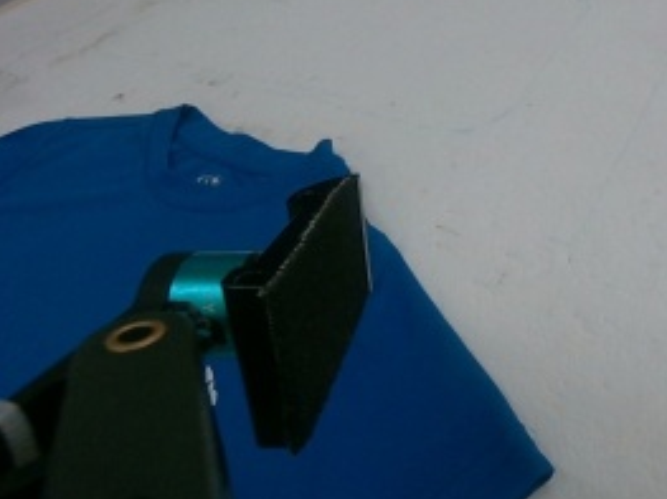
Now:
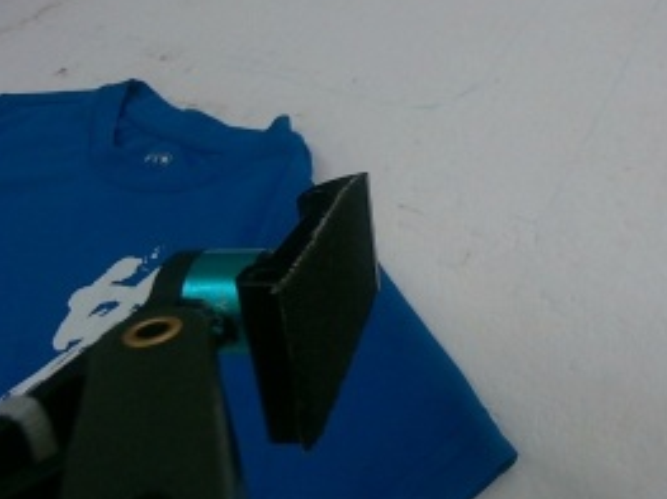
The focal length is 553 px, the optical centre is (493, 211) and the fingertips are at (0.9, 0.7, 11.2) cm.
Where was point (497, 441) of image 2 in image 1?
[534, 456]
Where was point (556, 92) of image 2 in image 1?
[588, 116]
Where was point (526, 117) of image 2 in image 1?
[558, 141]
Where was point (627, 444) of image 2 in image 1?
[660, 461]
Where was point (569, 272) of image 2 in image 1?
[602, 292]
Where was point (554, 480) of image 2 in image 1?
[589, 495]
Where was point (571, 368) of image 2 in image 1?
[605, 386]
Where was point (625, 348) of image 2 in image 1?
[657, 367]
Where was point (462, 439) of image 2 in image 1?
[498, 455]
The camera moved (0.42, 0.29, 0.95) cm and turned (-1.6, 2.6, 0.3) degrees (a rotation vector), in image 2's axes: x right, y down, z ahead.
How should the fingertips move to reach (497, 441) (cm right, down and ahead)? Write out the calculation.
Same point in image 1: (534, 456)
Lens distortion: small
Without the rotation = (534, 456) rotated by (1.6, -2.6, -0.3) degrees = (510, 437)
Parallax in x = 510 - 497 = 13 px
Pixels from centre = 510 - 493 = 17 px
Depth = (focal length · move right - pixels from centre · move ahead) / parallax = (553 · 0.42 - 17 · 0.95) / 13 = (232.26 - 16.15) / 13 = 216.11 / 13 = 16.6 cm
Right of the camera = (x - centre x) · depth / focal length = (497 - 493) · 16.6 / 553 = 0.1 cm
Down from the camera = (y - centre y) · depth / focal length = (441 - 211) · 16.6 / 553 = 6.9 cm
From the fingertips = (right, down, depth) - fingertips = (0.1, 6.9, 16.6) - (0.9, 0.7, 11.2) = (-0.8, 6.2, 5.4) cm
Between the fingers? no
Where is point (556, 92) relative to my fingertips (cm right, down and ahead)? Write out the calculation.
Same point in image 1: (588, 116)
Lens distortion: small
Without the rotation = (588, 116) rotated by (1.6, -2.6, -0.3) degrees = (562, 100)
Parallax in y = 100 - 92 = 8 px, too small to triangulate
Depth by eye ≈ 29.5 cm
Right of the camera = (x - centre x) · depth / focal length = (556 - 493) · 29.5 / 553 = 3.4 cm
Down from the camera = (y - centre y) · depth / focal length = (92 - 211) · 29.5 / 553 = -6.3 cm
From the fingertips = (right, down, depth) - fingertips = (3.4, -6.3, 29.5) - (0.9, 0.7, 11.2) = (2.5, -7.0, 18.3) cm
Between the fingers? no
